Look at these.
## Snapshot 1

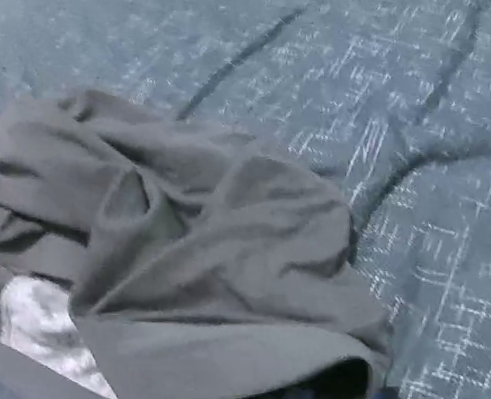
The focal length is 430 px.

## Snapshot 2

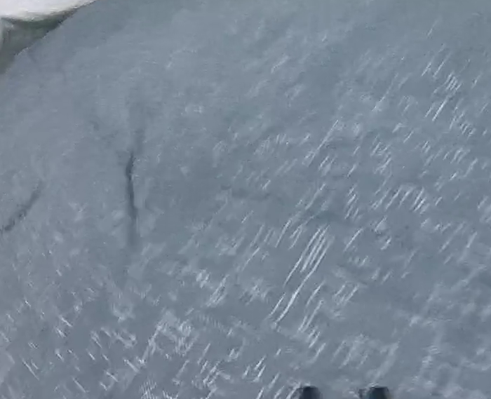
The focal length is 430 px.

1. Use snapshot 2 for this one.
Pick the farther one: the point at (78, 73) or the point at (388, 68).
The point at (78, 73)
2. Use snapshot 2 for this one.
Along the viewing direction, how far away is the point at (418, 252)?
About 0.170 meters
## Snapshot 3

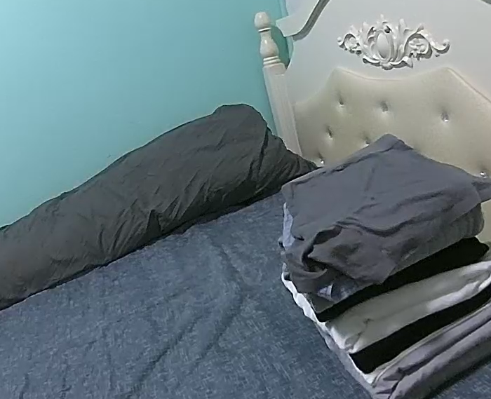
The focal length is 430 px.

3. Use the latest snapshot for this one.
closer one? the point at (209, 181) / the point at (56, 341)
The point at (56, 341)
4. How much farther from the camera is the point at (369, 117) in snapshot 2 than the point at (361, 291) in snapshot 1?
0.104 meters
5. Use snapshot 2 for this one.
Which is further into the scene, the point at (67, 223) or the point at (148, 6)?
The point at (148, 6)
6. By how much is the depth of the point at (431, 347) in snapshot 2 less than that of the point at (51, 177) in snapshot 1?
0.042 meters
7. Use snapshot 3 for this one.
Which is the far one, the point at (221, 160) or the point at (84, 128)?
The point at (84, 128)
